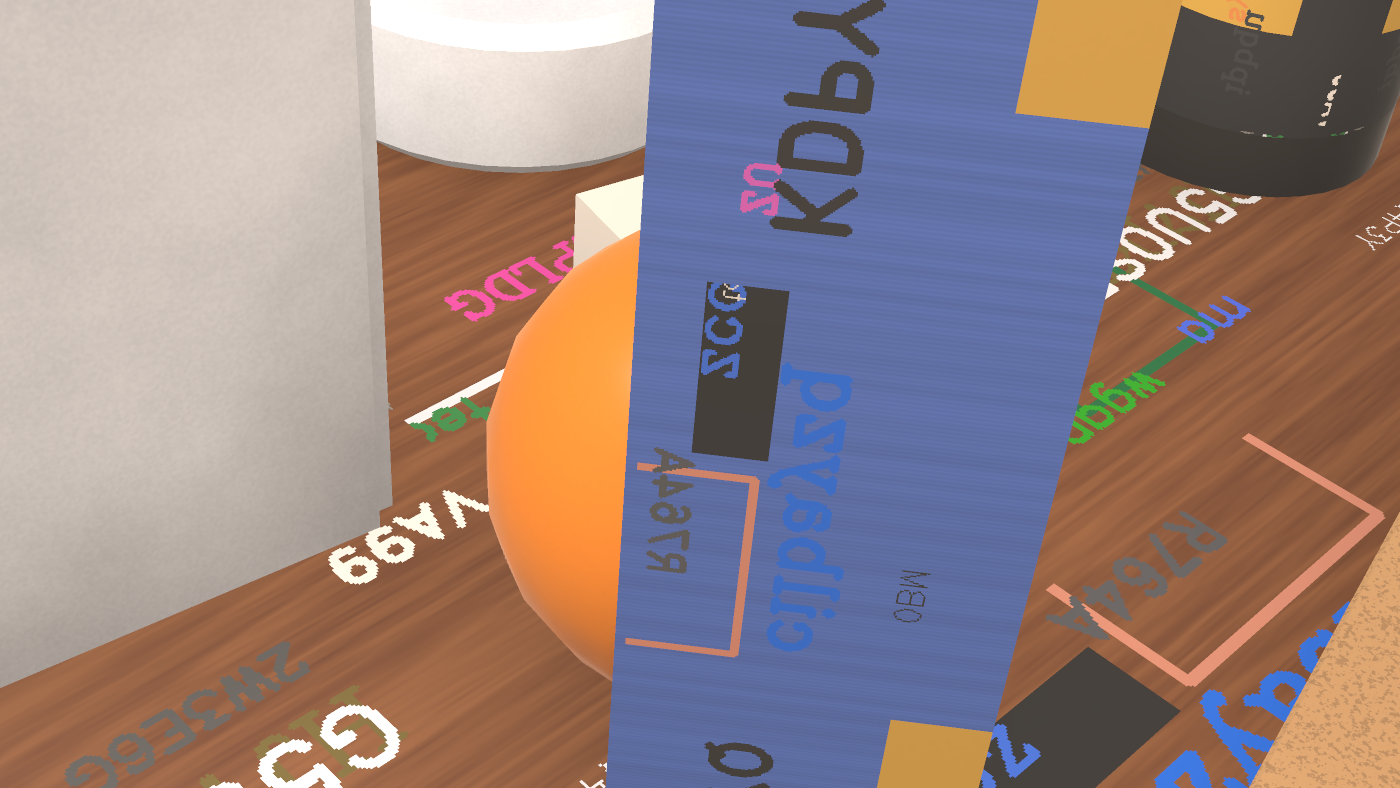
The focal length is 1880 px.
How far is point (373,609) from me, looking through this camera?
Measured from the camera, point (373,609) is 29.6 centimeters away.
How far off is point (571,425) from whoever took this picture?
The depth of point (571,425) is 24.9 centimeters.
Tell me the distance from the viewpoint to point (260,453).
The camera depth at point (260,453) is 28.5 centimeters.
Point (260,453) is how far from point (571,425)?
Straight-line distance, point (571,425) to point (260,453): 6.1 centimeters.
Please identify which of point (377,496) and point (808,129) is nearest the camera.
From the camera's viewpoint, the closer of point (377,496) and point (808,129) is point (808,129).
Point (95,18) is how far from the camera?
From the lens, point (95,18) is about 22.8 centimeters away.
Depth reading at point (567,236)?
Point (567,236) lies at roughly 37.9 centimeters from the camera.
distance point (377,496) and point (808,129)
Point (377,496) and point (808,129) are 17.6 centimeters apart.
